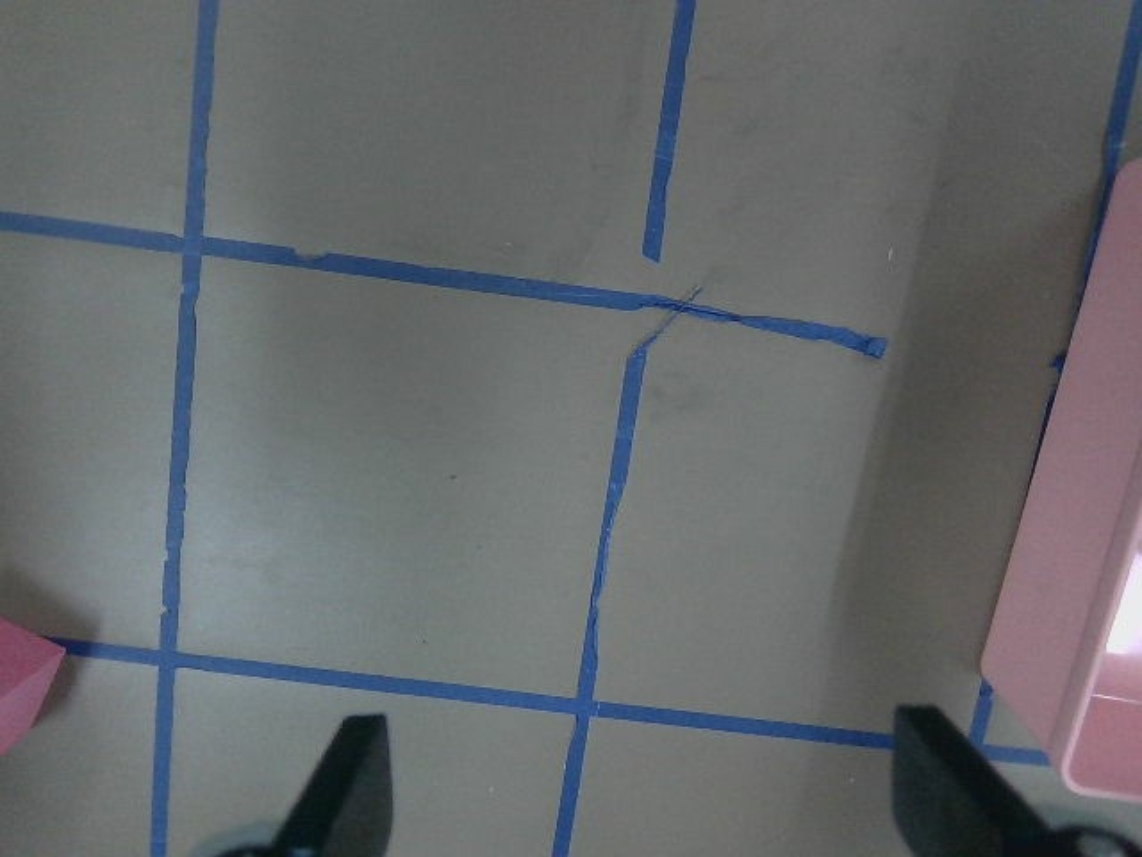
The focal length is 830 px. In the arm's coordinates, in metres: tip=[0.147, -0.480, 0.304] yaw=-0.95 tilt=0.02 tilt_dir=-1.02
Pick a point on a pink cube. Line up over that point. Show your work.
Pink cube: at (29, 659)
Where the gripper would land: (588, 478)
Gap right in the image ~ -0.307 m
Gap up in the image ~ -0.090 m
Image right, in the arm's axes = (cos(yaw), sin(yaw)) = (cos(-0.95), sin(-0.95)) = (0.582, -0.813)
Image up, in the arm's axes = (-sin(yaw), cos(yaw)) = (0.813, 0.582)
Move = gap right * image right + gap up * image up = -0.307 * (0.582, -0.813) + (-0.090) * (0.813, 0.582) = (-0.252, 0.197) m
Goal = tip + move = (0.147, -0.480) + (-0.252, 0.197) = (-0.105, -0.283) m
Distance to move = sqrt((-0.252)**2 + 0.197**2) = 0.320 m
Already lined up (within 0.02 m)? 0.320 >= 0.02, so no
